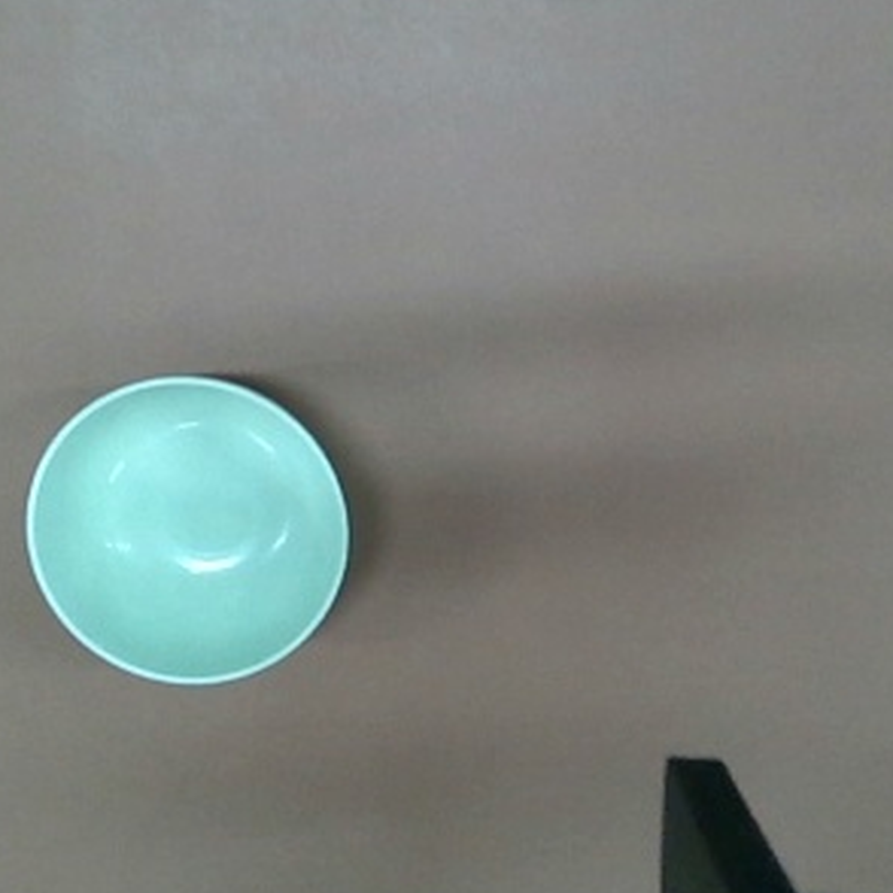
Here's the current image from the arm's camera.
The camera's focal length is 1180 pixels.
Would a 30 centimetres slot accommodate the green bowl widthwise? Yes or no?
yes
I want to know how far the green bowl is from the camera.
around 53.9 centimetres
